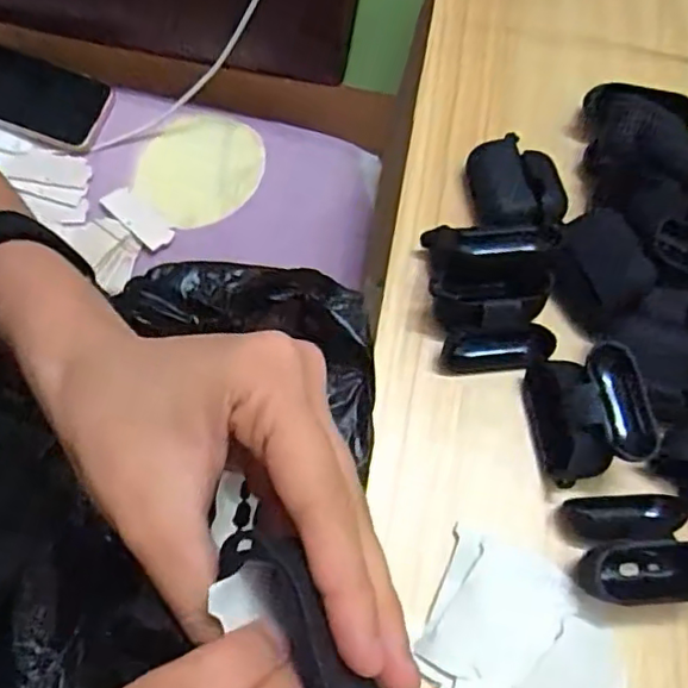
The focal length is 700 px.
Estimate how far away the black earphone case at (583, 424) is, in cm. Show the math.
Edge pixels: (550, 359), (586, 480)
True size ≈ 6.7 cm
Size in the image = √((586 − 550)² + (480 − 359)²) = 126 px
Distance = focal length × true size ÷ size in the image = 700 × 6.7 ÷ 126 = 37.2 cm
